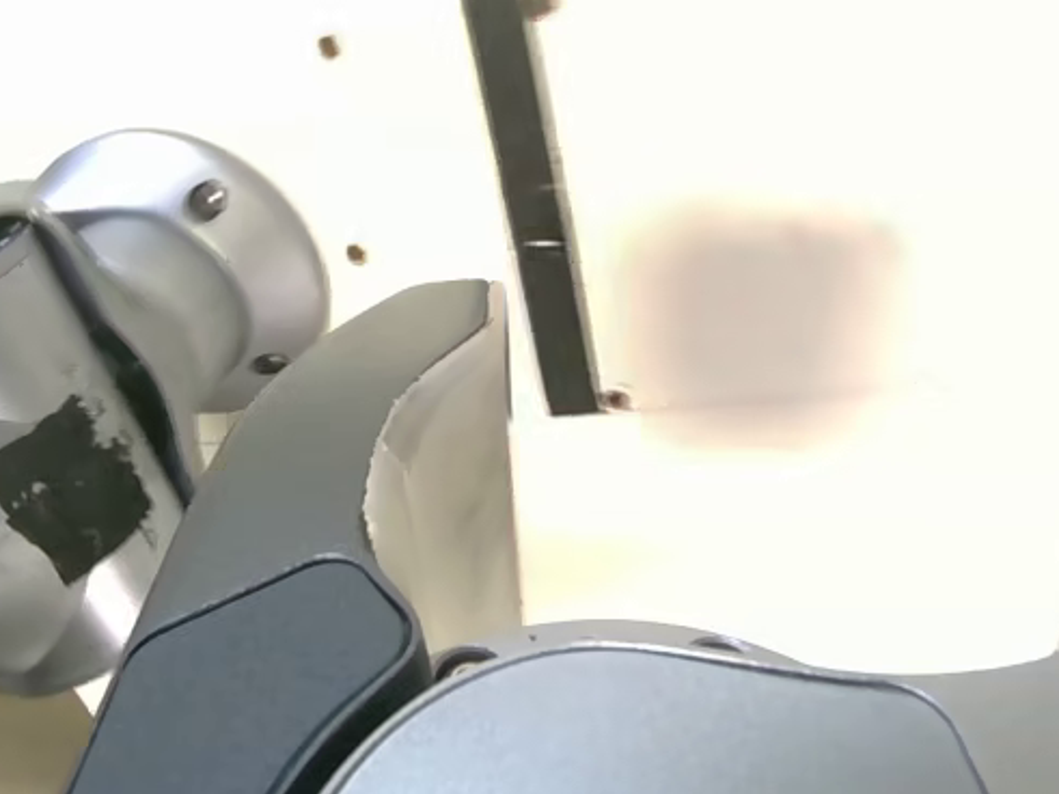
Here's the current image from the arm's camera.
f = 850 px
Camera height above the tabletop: 25.0 cm.
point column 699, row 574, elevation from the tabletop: 0.0 cm.
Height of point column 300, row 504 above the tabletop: 19.4 cm.
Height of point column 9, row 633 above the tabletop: 13.9 cm.
